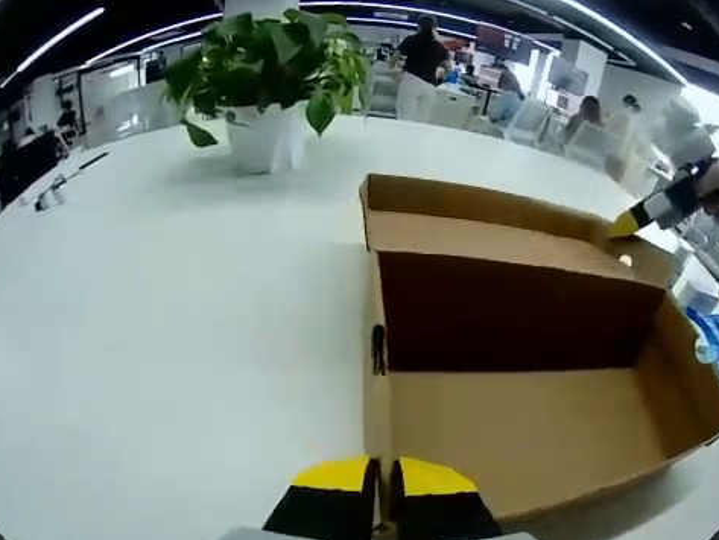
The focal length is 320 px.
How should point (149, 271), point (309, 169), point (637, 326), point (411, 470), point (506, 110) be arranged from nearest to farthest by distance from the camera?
point (411, 470) < point (637, 326) < point (149, 271) < point (309, 169) < point (506, 110)

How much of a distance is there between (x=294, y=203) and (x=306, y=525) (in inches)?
16.71

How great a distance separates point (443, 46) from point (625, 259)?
2.732m

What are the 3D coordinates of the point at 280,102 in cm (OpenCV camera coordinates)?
(-12.5, -26.0, 43.8)

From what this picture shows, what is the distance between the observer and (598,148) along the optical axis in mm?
2247

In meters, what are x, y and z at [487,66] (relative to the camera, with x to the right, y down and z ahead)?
(1.246, -2.172, 2.653)

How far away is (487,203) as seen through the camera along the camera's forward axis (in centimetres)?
33.0

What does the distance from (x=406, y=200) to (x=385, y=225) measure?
64mm

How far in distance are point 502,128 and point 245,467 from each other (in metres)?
2.859

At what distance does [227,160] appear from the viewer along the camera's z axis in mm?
594

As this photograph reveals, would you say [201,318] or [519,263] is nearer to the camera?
[519,263]

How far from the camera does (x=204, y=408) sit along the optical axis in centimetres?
19.8

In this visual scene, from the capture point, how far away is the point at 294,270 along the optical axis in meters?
0.325

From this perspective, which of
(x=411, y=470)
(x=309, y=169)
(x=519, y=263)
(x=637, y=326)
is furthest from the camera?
(x=309, y=169)

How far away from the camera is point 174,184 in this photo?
507 millimetres

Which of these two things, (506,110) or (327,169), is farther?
(506,110)

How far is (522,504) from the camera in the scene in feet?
0.447

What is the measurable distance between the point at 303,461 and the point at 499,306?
0.549ft

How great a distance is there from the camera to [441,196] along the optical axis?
0.324 m

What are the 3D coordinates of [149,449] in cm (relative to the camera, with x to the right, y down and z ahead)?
(-15.3, 11.9, 16.4)

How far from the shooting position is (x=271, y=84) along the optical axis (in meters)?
0.396

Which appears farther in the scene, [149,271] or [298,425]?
[149,271]

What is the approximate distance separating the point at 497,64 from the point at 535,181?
295.6 cm
